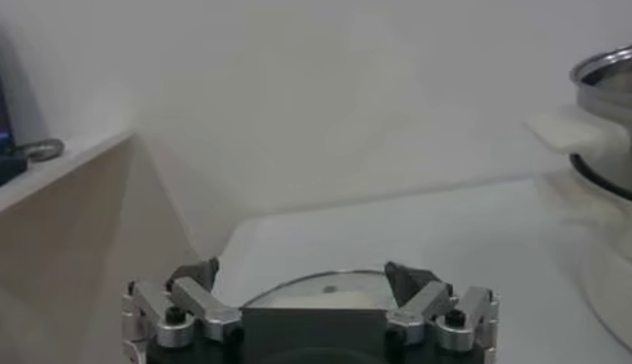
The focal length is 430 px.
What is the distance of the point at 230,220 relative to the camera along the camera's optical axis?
2.595 feet

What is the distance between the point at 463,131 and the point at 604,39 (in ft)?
0.742

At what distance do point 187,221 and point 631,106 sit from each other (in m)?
0.699

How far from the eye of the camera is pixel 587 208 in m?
0.334

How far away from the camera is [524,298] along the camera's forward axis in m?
0.455

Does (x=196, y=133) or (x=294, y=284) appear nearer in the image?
(x=294, y=284)

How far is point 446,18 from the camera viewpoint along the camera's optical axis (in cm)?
63.4

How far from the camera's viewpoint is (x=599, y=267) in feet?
1.252

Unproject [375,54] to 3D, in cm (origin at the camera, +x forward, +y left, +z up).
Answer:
(66.2, -9.2, 19.8)

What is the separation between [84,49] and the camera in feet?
2.308

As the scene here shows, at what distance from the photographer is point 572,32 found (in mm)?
626

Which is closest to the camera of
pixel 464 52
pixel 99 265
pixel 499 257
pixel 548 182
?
pixel 548 182

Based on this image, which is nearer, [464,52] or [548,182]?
[548,182]

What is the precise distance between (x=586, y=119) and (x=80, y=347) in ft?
3.474

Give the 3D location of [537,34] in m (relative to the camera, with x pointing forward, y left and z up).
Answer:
(0.630, -0.322, 0.216)

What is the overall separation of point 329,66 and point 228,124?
199 mm

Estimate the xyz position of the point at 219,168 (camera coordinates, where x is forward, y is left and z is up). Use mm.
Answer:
(756, 175, 25)

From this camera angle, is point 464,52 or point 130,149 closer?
point 464,52

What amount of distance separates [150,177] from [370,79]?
43.9 cm

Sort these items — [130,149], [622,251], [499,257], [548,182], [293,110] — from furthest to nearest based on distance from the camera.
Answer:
[130,149], [293,110], [499,257], [548,182], [622,251]

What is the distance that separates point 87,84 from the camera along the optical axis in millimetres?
726

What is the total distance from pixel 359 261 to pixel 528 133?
1.132 ft

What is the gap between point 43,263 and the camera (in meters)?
0.876
